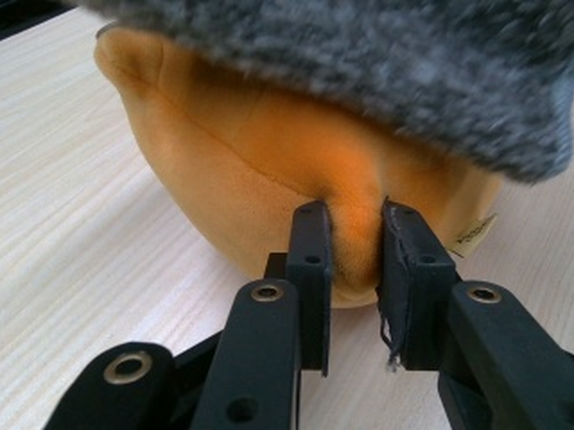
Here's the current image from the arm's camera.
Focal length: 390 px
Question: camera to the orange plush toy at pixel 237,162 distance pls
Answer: 10.2 centimeters

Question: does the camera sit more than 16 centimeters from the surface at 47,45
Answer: yes

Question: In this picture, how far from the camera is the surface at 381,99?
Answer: 8.8 centimeters

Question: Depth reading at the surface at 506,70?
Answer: 8.4 centimeters

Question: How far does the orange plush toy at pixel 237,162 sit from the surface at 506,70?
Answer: 6.8 centimeters

